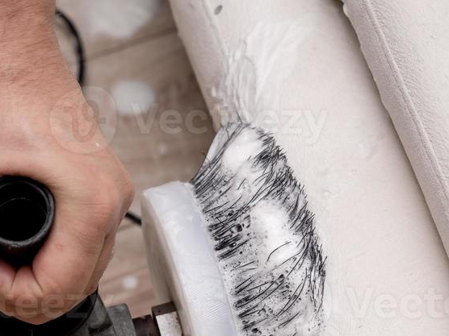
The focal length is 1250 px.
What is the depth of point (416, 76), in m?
0.598
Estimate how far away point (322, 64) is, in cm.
66.4
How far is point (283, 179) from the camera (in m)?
0.649
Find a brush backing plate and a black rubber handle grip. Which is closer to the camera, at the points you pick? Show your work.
Brush backing plate: pixel (197, 317), depth ≈ 64.7 cm
Black rubber handle grip: pixel (16, 217), depth ≈ 57.0 cm
Compare the depths: 57.0 < 64.7
Closer: black rubber handle grip
